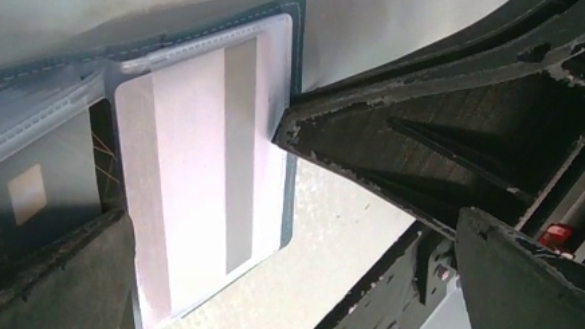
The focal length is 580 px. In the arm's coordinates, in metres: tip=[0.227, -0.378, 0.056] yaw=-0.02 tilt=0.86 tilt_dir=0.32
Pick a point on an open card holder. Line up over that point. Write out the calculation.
Open card holder: at (297, 54)
Spot straight below the gripper: (198, 162)
Error right in the picture: about 0.050 m
Error up in the picture: about 0.014 m
Picture right, in the arm's axes = (cos(yaw), sin(yaw)) = (cos(-0.02), sin(-0.02)) = (1.000, -0.020)
Picture up, in the arm's axes = (-sin(yaw), cos(yaw)) = (0.020, 1.000)
Move = error right * picture right + error up * picture up = 0.050 * (1.000, -0.020) + 0.014 * (0.020, 1.000) = (0.050, 0.013) m
New position = tip + move = (0.227, -0.378) + (0.050, 0.013) = (0.277, -0.365) m
Length of the move = sqrt(0.050^2 + 0.013^2) = 0.052 m
Lined up to begin with (within 0.02 m)? 0.052 >= 0.02, so no
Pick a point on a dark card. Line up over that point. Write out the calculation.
Dark card: at (2, 208)
Spot straight below the gripper: (198, 162)
Error right in the picture: about -0.058 m
Error up in the picture: about 0.028 m, ignoring height (the point only appears below the landing spot because of the viewpoint)
Picture right, in the arm's axes = (cos(yaw), sin(yaw)) = (cos(-0.02), sin(-0.02)) = (1.000, -0.020)
Picture up, in the arm's axes = (-sin(yaw), cos(yaw)) = (0.020, 1.000)
Move = error right * picture right + error up * picture up = -0.058 * (1.000, -0.020) + 0.028 * (0.020, 1.000) = (-0.057, 0.029) m
New position = tip + move = (0.227, -0.378) + (-0.057, 0.029) = (0.170, -0.349) m
Length of the move = sqrt((-0.057)^2 + 0.029^2) = 0.064 m
Lined up to begin with (within 0.02 m)? 0.064 >= 0.02, so no
